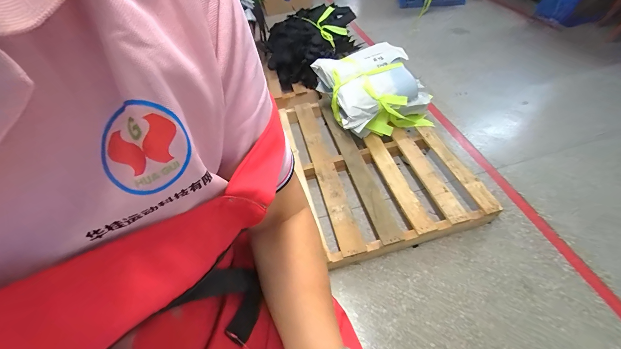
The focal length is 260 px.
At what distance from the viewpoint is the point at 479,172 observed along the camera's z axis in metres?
1.313

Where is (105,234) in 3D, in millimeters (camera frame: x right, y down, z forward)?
(-107, 31, 137)

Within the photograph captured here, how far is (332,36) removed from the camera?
5.342 feet

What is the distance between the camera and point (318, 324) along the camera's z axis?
0.898 ft

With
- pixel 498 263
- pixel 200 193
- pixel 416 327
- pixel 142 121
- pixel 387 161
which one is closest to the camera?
pixel 142 121

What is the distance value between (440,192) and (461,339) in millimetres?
529

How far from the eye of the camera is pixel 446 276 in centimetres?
99.7

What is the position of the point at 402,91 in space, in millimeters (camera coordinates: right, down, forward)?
(471, -426, 1341)

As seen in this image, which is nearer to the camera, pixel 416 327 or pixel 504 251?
pixel 416 327

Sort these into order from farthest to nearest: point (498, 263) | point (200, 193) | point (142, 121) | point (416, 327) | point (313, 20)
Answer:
point (313, 20) → point (498, 263) → point (416, 327) → point (200, 193) → point (142, 121)

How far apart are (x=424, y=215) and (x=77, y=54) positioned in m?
1.099

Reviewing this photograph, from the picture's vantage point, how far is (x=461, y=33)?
6.892 ft

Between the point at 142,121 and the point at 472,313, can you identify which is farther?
the point at 472,313

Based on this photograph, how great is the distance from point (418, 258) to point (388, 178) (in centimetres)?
36.9

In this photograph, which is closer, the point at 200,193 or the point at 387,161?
the point at 200,193

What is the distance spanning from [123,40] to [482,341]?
1147mm

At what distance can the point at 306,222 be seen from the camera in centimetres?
31.3

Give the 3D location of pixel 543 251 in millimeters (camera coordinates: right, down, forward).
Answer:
(907, 298, 1019)

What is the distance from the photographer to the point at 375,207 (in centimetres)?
106.8

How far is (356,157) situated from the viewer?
128.4cm

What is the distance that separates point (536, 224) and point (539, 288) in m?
0.278

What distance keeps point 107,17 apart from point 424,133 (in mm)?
1425

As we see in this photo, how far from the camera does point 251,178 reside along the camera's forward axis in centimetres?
19.7
